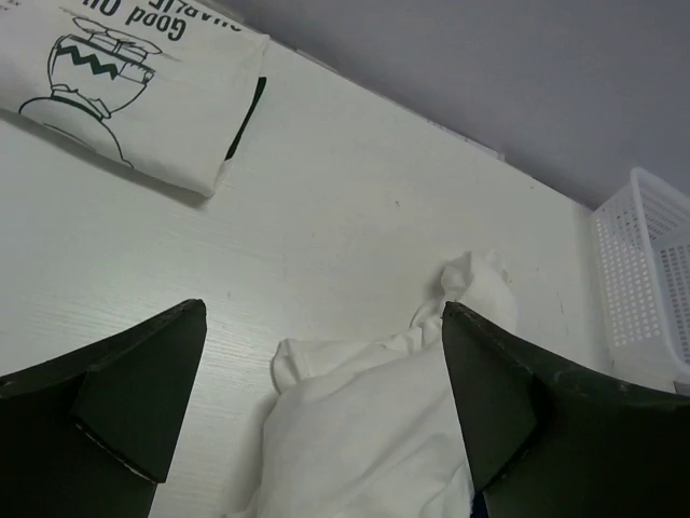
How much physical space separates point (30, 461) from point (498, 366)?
0.09m

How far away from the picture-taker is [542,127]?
0.67 metres

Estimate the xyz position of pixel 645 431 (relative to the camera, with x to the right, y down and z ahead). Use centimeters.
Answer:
(3.7, 2.0, 5.0)

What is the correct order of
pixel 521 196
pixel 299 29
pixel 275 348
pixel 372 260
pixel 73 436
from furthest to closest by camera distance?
1. pixel 521 196
2. pixel 299 29
3. pixel 372 260
4. pixel 275 348
5. pixel 73 436

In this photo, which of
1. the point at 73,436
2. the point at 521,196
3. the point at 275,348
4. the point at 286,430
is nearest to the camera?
the point at 73,436

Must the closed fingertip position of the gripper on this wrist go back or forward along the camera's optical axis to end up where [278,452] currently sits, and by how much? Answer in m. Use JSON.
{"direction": "forward", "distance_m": 0.179}

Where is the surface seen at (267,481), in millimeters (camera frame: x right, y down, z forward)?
(-53, 167, 322)

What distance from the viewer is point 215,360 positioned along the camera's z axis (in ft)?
1.27

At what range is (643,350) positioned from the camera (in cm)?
60.6

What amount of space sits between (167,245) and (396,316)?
0.26m

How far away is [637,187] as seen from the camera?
2.228 feet

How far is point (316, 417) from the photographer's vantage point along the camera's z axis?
0.34 m

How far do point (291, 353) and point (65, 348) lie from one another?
188 mm

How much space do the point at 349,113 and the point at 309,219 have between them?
0.610 feet

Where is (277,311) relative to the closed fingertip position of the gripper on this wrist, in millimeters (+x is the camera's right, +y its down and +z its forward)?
(-55, 32, 281)

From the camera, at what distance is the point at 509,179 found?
0.70 metres

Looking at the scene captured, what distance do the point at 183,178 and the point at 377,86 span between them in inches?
14.58

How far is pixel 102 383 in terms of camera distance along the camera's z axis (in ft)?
0.28

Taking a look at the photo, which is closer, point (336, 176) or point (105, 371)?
point (105, 371)

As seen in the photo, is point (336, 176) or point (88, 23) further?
point (336, 176)

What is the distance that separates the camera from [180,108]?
0.41 m

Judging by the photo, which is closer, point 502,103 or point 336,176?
point 336,176

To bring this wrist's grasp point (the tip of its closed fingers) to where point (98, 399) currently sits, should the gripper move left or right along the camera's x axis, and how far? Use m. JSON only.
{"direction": "left", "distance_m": 0.043}

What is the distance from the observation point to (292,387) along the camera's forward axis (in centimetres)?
36.7

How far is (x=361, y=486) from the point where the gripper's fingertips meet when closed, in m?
0.22

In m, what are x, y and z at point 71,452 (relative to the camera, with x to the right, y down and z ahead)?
(-0.049, 0.035, 0.077)

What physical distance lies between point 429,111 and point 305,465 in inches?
21.83
